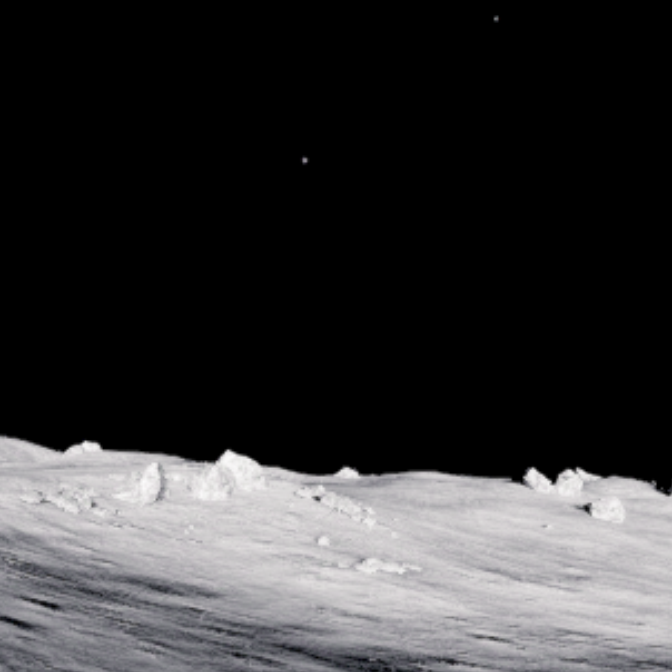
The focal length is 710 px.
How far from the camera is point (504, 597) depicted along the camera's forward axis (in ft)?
117

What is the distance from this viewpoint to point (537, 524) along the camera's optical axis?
64421 millimetres

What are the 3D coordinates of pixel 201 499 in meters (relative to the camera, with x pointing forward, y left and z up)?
(41.77, 8.33, -10.23)

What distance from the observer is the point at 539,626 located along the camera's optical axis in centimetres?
3056

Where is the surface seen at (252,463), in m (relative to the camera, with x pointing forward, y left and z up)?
(45.14, 5.60, -8.61)

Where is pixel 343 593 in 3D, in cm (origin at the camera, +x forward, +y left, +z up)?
(3016, -20, -1131)

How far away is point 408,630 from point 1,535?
1618 centimetres

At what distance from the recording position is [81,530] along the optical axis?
3110 cm

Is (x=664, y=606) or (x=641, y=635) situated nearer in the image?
(x=641, y=635)

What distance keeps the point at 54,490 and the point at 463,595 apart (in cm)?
2234

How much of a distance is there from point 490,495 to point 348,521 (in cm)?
3828

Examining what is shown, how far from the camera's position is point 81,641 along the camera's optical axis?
13.3m

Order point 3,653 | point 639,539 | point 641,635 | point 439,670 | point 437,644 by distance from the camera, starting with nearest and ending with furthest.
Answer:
point 3,653 → point 439,670 → point 437,644 → point 641,635 → point 639,539

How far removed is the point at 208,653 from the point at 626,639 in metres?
22.1

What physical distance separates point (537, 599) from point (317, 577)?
12.2 m

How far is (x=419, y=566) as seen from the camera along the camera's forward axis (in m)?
37.9

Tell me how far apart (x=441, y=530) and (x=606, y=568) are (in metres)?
11.3

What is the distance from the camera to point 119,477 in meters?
43.1

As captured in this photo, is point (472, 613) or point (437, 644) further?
point (472, 613)

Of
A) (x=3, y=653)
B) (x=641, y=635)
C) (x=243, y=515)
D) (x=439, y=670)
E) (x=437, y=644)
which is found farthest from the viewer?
(x=243, y=515)

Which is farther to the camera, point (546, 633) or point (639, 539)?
point (639, 539)

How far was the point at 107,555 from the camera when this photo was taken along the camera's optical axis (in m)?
28.0

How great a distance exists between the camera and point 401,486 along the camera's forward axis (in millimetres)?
77516
